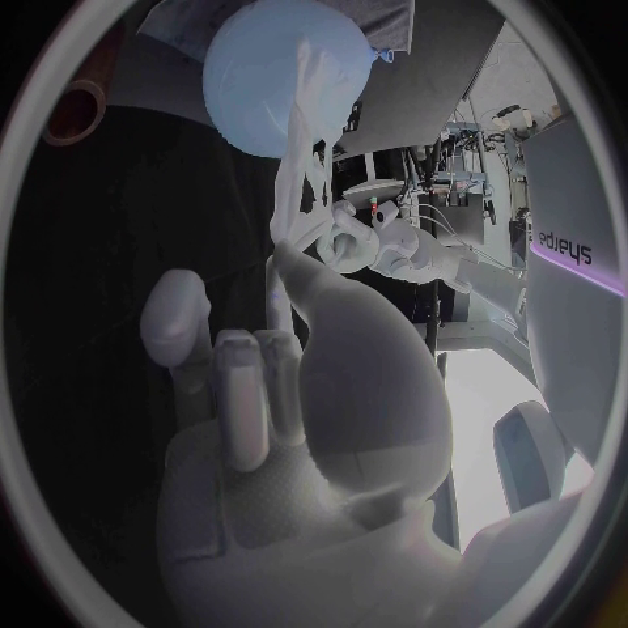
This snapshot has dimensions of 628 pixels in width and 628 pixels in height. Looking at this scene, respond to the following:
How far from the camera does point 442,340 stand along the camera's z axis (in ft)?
6.321

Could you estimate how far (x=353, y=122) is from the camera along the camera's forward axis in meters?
0.325

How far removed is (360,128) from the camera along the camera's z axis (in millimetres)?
372
